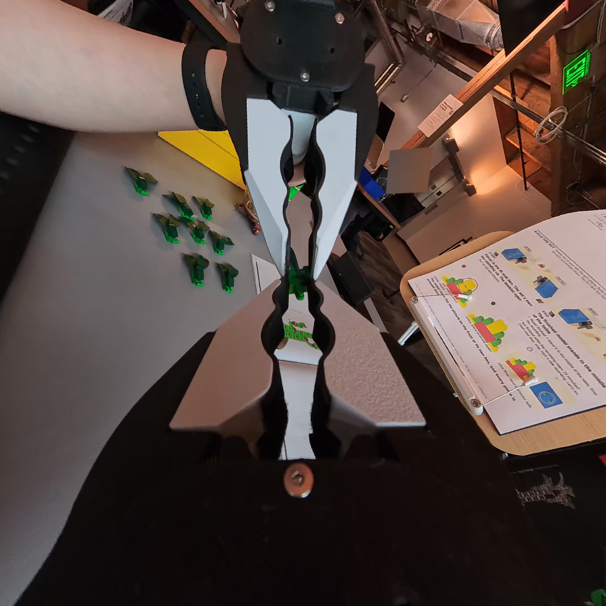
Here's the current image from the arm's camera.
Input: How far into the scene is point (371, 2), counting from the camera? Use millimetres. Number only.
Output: 4835
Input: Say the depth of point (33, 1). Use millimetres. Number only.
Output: 186
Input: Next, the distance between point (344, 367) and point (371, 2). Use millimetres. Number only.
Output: 7567
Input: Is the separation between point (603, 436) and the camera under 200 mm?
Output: nope
